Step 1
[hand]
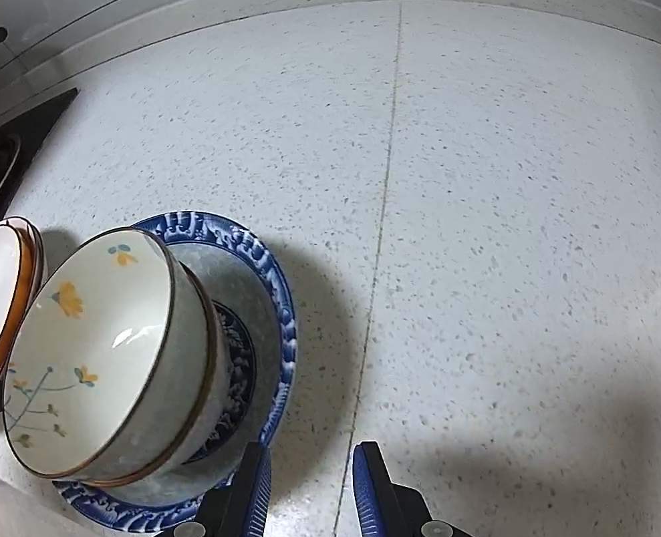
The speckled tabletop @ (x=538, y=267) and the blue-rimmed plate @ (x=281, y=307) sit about 14.3 cm from each other.
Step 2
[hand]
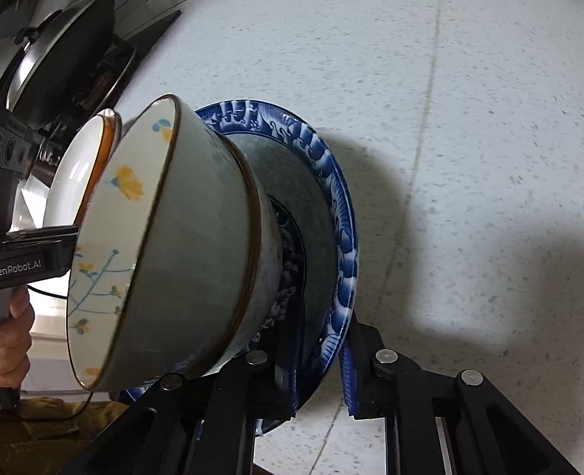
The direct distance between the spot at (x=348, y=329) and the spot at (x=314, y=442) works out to 8.2 cm.
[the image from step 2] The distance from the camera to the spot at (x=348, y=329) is 9.4 cm.
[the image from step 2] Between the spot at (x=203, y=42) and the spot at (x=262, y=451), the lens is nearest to the spot at (x=262, y=451).
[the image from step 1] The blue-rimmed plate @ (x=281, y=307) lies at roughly 18.1 cm from the camera.
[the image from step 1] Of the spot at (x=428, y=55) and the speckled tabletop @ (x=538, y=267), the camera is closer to the speckled tabletop @ (x=538, y=267).
